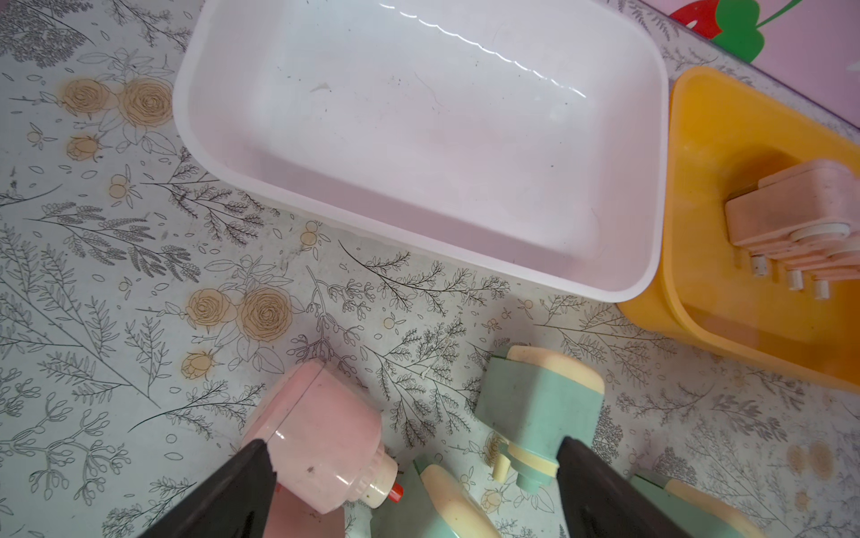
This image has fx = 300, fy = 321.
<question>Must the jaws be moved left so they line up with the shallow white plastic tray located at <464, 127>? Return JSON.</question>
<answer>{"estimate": false}</answer>
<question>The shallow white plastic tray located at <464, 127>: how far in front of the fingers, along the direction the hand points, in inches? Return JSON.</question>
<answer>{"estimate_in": 10.3}</answer>
